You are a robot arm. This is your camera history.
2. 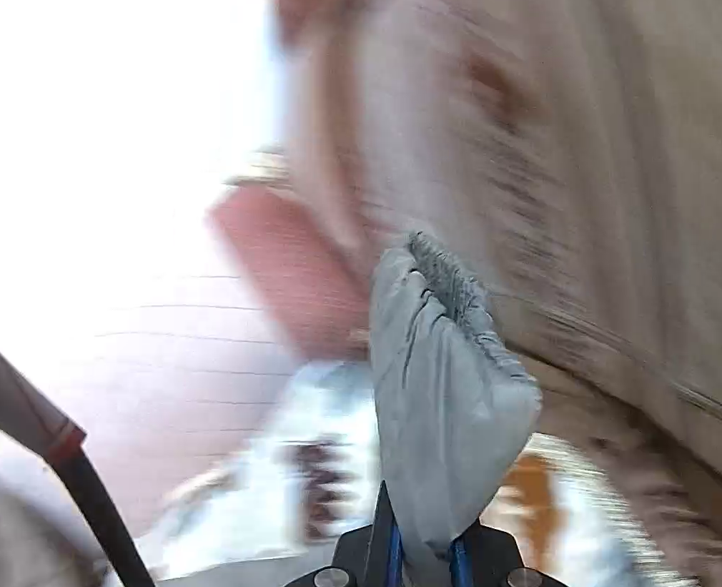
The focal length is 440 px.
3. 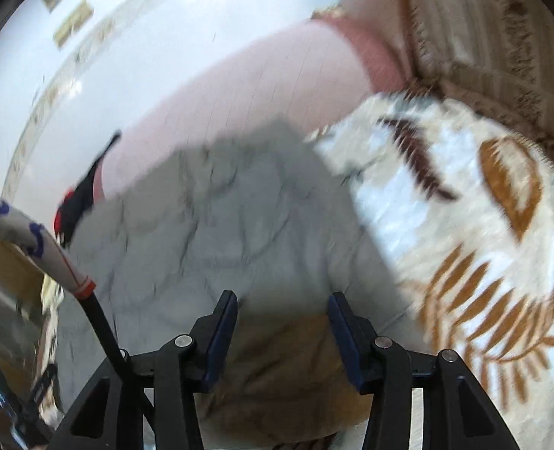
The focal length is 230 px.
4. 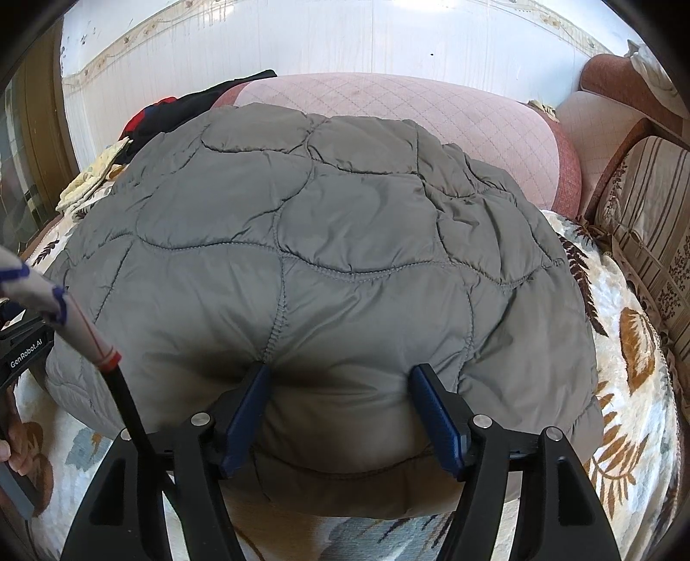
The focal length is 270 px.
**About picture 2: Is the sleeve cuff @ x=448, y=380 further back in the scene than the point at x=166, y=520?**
No

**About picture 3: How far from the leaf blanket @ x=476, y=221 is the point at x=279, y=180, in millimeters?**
189 millimetres

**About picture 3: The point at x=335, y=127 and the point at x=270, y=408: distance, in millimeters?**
That's roughly 425 millimetres.

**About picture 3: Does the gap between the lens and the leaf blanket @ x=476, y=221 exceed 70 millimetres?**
Yes

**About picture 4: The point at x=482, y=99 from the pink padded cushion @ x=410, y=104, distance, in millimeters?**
Roughly 165 millimetres.

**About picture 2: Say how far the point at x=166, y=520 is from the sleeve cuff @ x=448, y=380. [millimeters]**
About 463 millimetres, straight-line.

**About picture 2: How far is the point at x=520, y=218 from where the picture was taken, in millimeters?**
About 230 millimetres from the camera.

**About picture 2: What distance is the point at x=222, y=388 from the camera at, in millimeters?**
Looks like 463 millimetres.

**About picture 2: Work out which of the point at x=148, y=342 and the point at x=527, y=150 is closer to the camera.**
The point at x=527, y=150 is closer to the camera.

